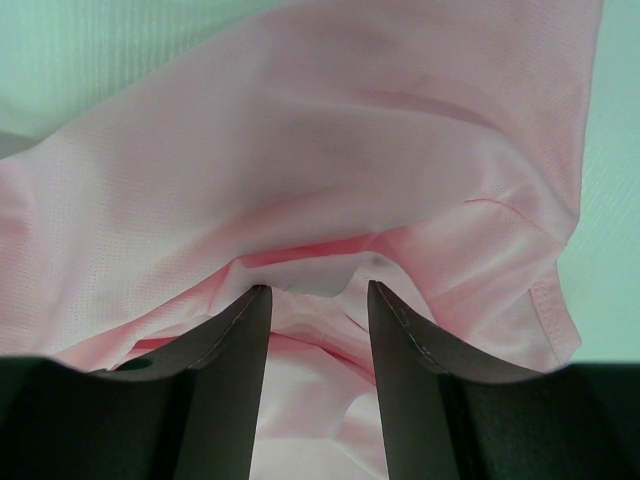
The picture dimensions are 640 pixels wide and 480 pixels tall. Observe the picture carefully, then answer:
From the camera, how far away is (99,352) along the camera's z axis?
18.2 cm

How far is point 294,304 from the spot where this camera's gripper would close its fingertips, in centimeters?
4.0

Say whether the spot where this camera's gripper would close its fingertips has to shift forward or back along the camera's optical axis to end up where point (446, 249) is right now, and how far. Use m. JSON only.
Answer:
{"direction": "forward", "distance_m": 0.020}

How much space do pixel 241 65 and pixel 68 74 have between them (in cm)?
7.9

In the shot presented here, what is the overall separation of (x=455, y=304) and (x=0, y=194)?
19.8 cm

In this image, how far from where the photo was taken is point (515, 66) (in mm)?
147

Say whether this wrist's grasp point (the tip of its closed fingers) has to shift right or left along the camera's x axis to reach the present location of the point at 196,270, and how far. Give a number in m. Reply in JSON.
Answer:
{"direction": "left", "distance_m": 0.050}

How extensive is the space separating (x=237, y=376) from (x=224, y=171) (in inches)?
3.33

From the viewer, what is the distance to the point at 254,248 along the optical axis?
6.27 inches

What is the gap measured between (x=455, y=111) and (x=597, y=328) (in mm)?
150

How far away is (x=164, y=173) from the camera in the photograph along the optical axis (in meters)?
0.148

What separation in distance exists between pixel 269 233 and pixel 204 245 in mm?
27

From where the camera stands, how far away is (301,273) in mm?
159

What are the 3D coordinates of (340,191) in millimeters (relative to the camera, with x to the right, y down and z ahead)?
(8, -21, 156)

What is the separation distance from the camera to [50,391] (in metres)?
0.036

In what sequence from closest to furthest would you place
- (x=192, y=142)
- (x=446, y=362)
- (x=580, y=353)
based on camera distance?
(x=446, y=362) → (x=192, y=142) → (x=580, y=353)

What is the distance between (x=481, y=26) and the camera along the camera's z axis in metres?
0.142

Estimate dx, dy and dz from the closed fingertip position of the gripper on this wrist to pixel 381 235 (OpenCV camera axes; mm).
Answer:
(27, -22, 15)

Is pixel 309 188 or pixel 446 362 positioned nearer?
pixel 446 362

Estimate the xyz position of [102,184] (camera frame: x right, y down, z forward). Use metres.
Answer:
(-0.083, -0.023, 0.147)

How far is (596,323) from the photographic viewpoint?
0.683ft

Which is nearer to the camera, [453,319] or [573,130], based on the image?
[573,130]

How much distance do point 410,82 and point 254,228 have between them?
83mm

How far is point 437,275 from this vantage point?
173mm

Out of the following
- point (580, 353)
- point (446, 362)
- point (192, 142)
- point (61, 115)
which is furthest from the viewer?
point (580, 353)

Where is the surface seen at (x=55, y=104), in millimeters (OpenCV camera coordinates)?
(-115, -61, 167)

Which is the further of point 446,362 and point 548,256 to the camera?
point 548,256
